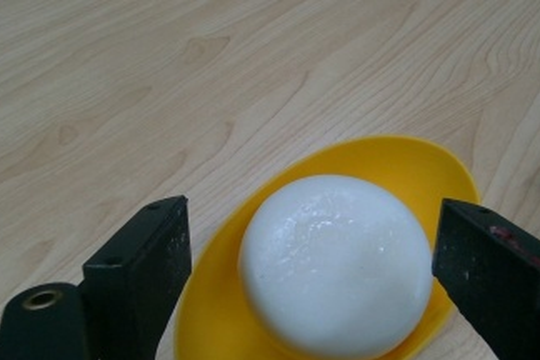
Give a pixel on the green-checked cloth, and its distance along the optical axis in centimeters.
not in the image
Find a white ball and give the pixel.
[335, 265]
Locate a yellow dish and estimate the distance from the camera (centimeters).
[215, 332], 12.4 centimetres
